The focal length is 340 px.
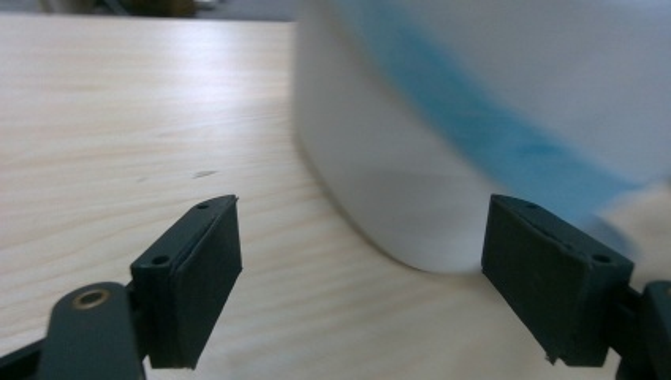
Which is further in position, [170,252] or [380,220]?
[380,220]

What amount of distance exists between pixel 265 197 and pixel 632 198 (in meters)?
0.266

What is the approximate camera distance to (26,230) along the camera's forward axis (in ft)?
0.519

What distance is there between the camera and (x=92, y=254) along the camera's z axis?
0.156m

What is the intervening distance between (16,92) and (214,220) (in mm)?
225

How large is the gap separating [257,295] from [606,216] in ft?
0.776

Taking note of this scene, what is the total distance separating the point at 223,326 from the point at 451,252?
113 mm

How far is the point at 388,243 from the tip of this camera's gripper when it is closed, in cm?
7.4

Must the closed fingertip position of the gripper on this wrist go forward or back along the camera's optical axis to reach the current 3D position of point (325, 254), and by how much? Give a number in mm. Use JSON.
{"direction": "forward", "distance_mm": 63}

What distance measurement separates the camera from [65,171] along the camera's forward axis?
0.183 meters

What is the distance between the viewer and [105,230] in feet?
0.544

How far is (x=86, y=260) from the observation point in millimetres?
154

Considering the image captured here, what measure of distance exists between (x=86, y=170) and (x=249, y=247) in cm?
10.3

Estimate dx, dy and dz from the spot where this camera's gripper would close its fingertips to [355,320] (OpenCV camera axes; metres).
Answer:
(-0.001, 0.052, 0.040)

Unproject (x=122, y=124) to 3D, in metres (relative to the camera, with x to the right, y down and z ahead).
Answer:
(-0.133, -0.041, 0.214)

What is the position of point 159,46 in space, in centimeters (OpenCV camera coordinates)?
(-14.3, -11.6, 27.8)

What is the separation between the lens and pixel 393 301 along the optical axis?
163 mm

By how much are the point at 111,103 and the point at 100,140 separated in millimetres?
36

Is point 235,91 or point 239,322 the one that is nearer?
point 239,322

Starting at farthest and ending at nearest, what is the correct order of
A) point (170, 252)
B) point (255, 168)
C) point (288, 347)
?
point (255, 168) > point (288, 347) > point (170, 252)

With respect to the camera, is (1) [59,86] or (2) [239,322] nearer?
(2) [239,322]

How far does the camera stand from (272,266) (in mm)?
164

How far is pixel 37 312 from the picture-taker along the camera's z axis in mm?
135

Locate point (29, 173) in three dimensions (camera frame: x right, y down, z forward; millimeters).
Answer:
(-160, -8, 178)

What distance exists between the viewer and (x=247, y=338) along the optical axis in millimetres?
139

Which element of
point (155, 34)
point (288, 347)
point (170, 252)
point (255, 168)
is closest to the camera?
point (170, 252)

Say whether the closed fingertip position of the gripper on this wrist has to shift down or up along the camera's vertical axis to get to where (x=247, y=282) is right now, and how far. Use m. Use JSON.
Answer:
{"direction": "down", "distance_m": 0.036}
